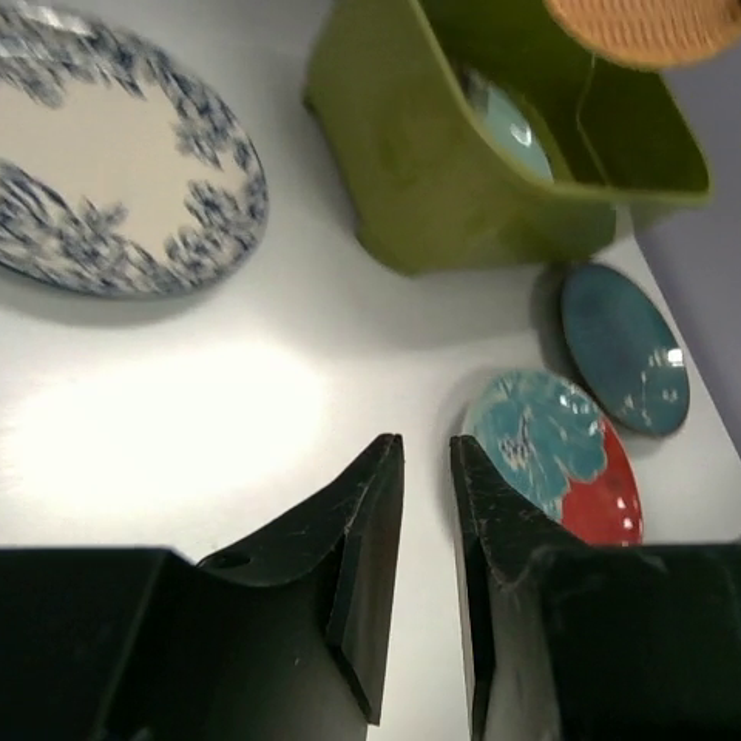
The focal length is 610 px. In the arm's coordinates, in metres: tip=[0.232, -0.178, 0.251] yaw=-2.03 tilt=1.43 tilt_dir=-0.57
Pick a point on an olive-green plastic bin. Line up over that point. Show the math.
Olive-green plastic bin: pixel (445, 201)
Where the gripper would land: (167, 592)
Error right in the picture ≈ 0.112 m
Error up in the picture ≈ 0.268 m
Picture right, in the arm's axes = (cos(yaw), sin(yaw)) = (cos(-2.03), sin(-2.03)) = (-0.443, -0.896)
Picture up, in the arm's axes = (-sin(yaw), cos(yaw)) = (0.896, -0.443)
Move = error right * picture right + error up * picture up = 0.112 * (-0.443, -0.896) + 0.268 * (0.896, -0.443) = (0.191, -0.219) m
Goal = tip + move = (0.232, -0.178) + (0.191, -0.219) = (0.423, -0.397) m
Length of the move = sqrt(0.191^2 + (-0.219)^2) = 0.291 m
Lined up before moving (within 0.02 m)? 0.291 >= 0.02, so no
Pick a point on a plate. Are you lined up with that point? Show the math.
Plate: pixel (544, 433)
Where the gripper would land: (167, 592)
Error right in the picture ≈ 0.288 m
Error up in the picture ≈ 0.164 m
Picture right, in the arm's axes = (cos(yaw), sin(yaw)) = (cos(-2.03), sin(-2.03)) = (-0.443, -0.896)
Picture up, in the arm's axes = (-sin(yaw), cos(yaw)) = (0.896, -0.443)
Move = error right * picture right + error up * picture up = 0.288 * (-0.443, -0.896) + 0.164 * (0.896, -0.443) = (0.019, -0.331) m
Goal = tip + move = (0.232, -0.178) + (0.019, -0.331) = (0.251, -0.509) m
Length of the move = sqrt(0.019^2 + (-0.331)^2) = 0.332 m
Lined up (within 0.02 m)? 0.332 >= 0.02, so no
